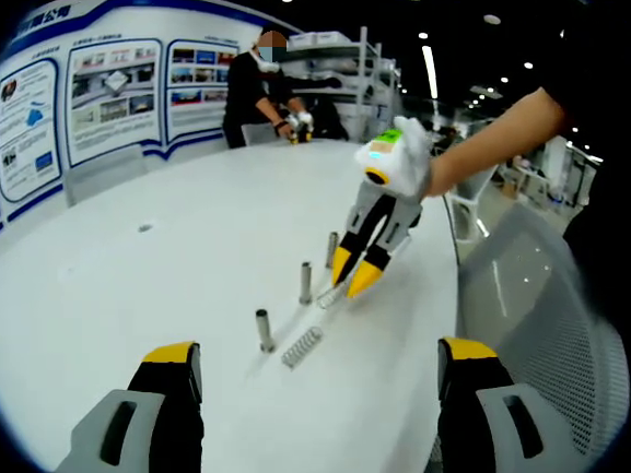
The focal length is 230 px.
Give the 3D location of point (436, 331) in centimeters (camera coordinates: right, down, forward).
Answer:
(15.2, 11.9, 24.4)

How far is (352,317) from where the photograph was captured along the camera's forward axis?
26.7 cm

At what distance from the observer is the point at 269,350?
0.712 feet

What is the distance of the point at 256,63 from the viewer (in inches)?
44.43

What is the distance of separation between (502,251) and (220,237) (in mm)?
485

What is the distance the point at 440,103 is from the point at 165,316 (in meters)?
5.850

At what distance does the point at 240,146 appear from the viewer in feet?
4.710

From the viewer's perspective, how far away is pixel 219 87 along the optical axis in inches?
78.97

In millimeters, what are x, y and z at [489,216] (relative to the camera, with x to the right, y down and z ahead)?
(2108, -238, 2232)

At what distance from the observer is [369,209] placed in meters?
0.269

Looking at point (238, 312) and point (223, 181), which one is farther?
point (223, 181)

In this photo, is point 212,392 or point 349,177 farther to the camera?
point 349,177

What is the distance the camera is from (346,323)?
25.7cm

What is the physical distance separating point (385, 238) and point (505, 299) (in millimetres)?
198

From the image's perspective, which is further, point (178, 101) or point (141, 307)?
point (178, 101)

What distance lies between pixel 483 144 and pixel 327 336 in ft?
1.026

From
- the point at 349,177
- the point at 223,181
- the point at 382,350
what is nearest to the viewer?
the point at 382,350

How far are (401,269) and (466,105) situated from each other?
5742 millimetres

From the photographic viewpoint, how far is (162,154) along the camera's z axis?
1.777 metres

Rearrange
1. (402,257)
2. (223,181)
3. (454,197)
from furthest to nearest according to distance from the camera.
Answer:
(454,197), (223,181), (402,257)

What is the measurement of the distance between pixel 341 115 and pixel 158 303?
2620 millimetres

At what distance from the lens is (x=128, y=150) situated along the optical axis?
0.728 meters

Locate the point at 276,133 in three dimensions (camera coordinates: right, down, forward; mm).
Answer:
(-295, -770, 1601)
